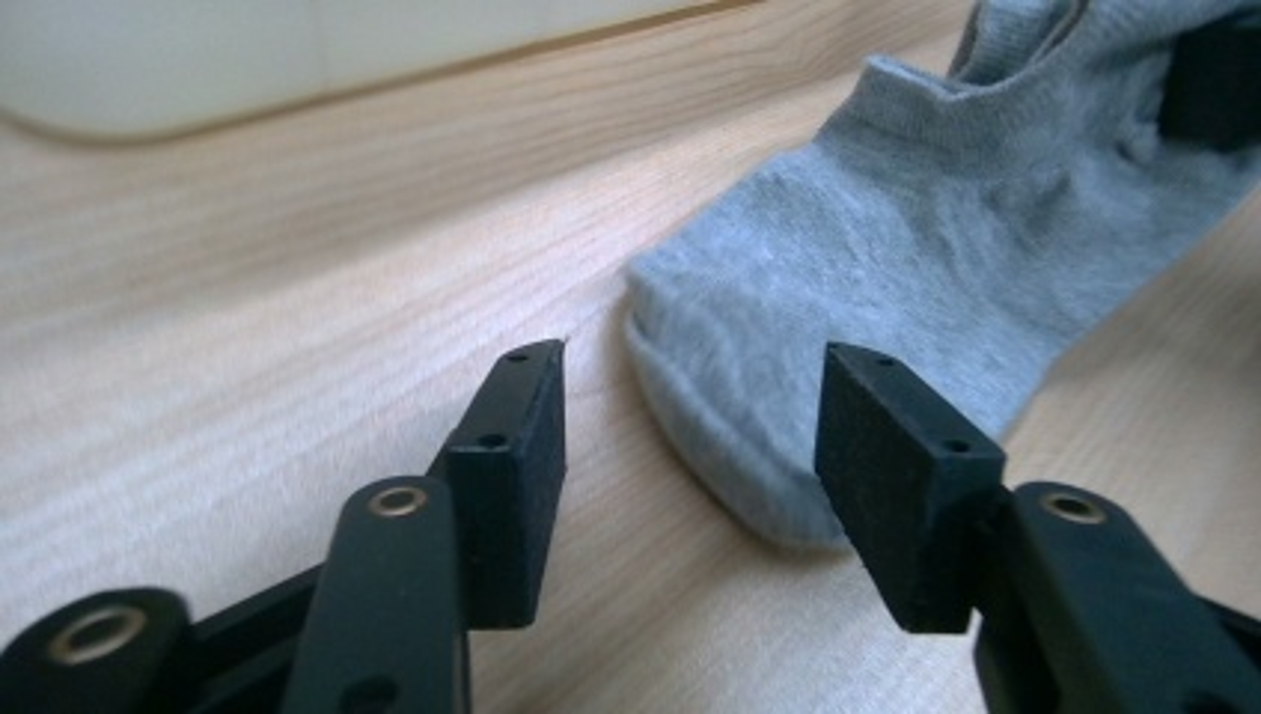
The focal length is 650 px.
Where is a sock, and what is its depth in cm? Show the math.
Position in the image: (920, 254)
Opposite edges: (855, 91), (1069, 346)
Span in the image = √((1069 − 855)² + (346 − 91)²) = 333 px
True span ≈ 7.6 cm
Distance from the camera = focal length × true span / span in the image = 650 × 7.6 / 333 = 14.8 cm
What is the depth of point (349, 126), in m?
0.143
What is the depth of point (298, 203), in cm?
12.9
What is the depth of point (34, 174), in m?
0.118
